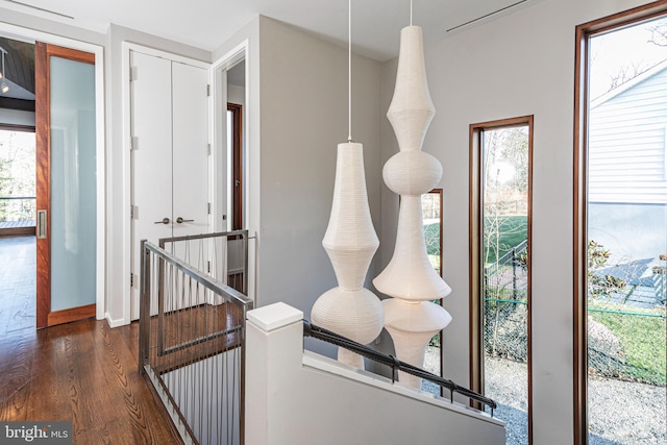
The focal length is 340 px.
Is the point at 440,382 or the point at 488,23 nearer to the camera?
the point at 440,382

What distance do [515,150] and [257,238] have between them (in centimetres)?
232

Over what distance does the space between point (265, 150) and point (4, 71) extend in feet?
14.0

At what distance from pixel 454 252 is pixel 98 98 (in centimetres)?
362

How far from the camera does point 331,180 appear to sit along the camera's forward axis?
344cm

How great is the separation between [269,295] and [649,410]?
289cm

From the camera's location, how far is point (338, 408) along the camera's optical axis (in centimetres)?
125

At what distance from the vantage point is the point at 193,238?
2.64 m

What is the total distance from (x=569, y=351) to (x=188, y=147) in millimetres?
3775

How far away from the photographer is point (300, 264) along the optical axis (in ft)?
10.6

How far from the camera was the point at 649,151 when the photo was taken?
91.9 inches

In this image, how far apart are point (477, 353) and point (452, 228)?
117 centimetres

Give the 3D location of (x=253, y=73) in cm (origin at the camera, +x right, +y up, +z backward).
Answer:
(-68, 128, -293)

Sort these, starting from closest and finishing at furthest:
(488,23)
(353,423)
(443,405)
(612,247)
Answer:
(353,423), (443,405), (612,247), (488,23)

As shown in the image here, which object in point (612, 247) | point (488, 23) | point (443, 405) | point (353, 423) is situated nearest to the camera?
point (353, 423)

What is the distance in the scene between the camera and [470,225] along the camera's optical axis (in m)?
3.14

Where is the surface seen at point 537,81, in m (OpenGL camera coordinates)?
(1.61, 1.11, -2.69)

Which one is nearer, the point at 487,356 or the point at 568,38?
the point at 568,38

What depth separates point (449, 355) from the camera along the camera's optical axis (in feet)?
10.8

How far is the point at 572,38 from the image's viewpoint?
8.18 ft

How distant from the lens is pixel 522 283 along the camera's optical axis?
2908 millimetres

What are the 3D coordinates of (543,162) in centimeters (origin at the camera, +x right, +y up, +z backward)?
(165, 47, -268)

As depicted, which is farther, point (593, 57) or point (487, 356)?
point (487, 356)
